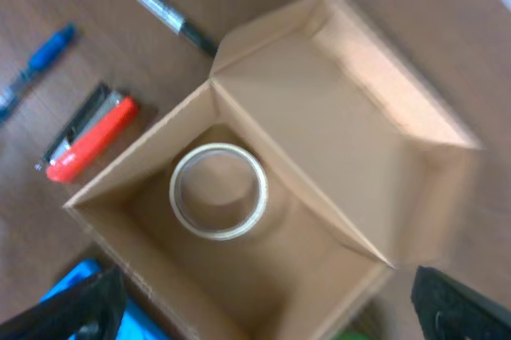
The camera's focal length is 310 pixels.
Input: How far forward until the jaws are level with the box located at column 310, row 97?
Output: 0.179 m
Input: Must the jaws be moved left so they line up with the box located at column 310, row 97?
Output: Nope
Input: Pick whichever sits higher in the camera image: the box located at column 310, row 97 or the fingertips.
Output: The box located at column 310, row 97
